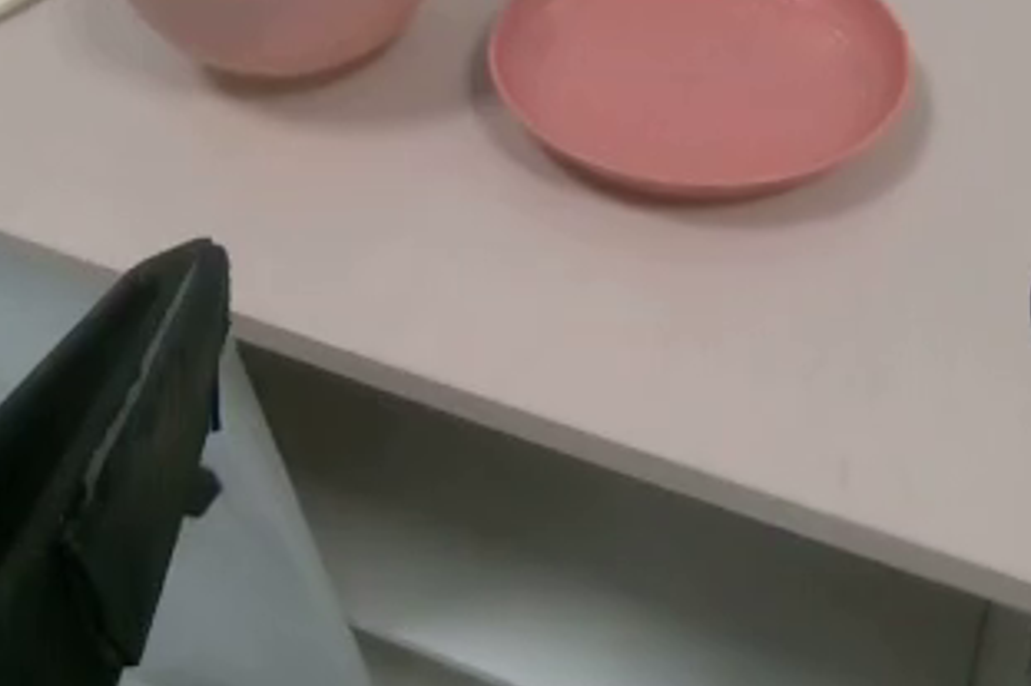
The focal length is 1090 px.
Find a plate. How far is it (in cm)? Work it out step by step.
Position in the image: (694, 54)
Edge pixels: (488, 66), (909, 66)
Size in pixels = 909 − 488 = 421 px
True size ≈ 18.6 cm
Distance from the camera = focal length × true size ÷ size in pixels = 1090 × 18.6 ÷ 421 = 48.2 cm
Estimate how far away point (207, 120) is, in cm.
47.9
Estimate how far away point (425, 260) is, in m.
0.42
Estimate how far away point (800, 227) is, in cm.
44.4
